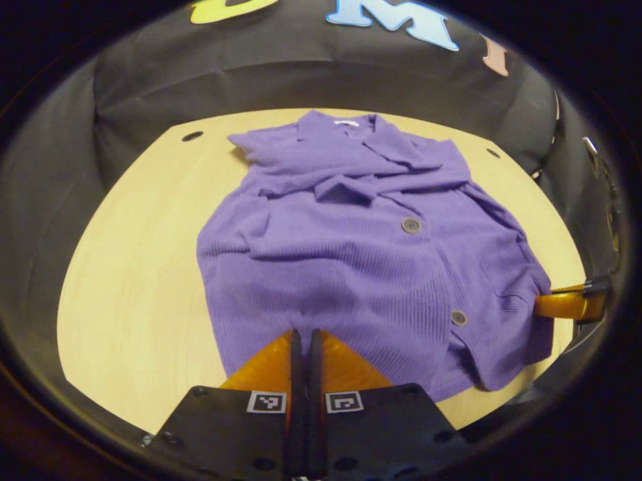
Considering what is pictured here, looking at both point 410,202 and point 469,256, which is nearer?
point 469,256

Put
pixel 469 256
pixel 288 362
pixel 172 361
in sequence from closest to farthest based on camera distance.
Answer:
pixel 288 362 → pixel 172 361 → pixel 469 256

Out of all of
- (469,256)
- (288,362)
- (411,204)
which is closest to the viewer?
(288,362)

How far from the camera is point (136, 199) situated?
0.254 meters

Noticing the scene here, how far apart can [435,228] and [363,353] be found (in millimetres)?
154

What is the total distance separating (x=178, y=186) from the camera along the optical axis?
0.893 feet

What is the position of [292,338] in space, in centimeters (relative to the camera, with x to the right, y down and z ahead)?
(-1.7, 6.9, 12.0)

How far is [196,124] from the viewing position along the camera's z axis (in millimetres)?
459

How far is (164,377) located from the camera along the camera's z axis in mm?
111

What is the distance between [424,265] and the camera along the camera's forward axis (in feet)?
0.531

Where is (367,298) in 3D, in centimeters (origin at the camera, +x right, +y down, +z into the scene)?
(3.3, 4.6, 14.3)

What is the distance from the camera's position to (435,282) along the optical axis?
0.496 ft

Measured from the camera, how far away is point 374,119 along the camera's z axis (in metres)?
0.403

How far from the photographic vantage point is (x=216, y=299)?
0.483ft

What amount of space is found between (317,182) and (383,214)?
0.278 feet

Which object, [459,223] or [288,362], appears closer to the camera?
[288,362]

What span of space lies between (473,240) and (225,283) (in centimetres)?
26.0

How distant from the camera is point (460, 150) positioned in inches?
16.16

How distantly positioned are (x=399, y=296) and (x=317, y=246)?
7.5 cm

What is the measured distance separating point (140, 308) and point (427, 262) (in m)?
0.281

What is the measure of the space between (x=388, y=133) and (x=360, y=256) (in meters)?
0.310

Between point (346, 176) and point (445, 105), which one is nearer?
point (346, 176)

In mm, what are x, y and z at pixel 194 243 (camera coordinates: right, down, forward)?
(-138, 3, 206)
